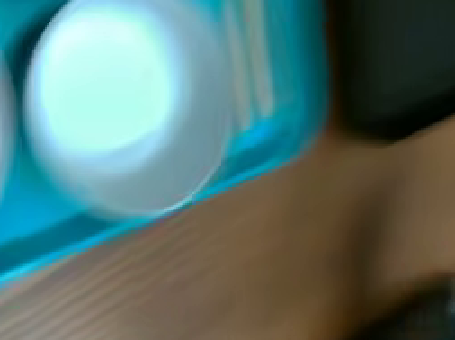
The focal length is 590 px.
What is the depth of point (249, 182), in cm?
39.4
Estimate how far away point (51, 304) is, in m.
0.33
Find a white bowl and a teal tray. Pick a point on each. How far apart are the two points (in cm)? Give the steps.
White bowl: at (128, 76), depth ≈ 32.3 cm
Teal tray: at (40, 229), depth ≈ 31.5 cm
Difference across the image ≈ 9.6 cm
Depth difference = 32.3 - 31.5 = 0.8 cm
Total distance = √(difference across the image² + depth difference²) = √(9.6² + 0.8²) = 9.6 cm
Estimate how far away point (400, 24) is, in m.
0.45
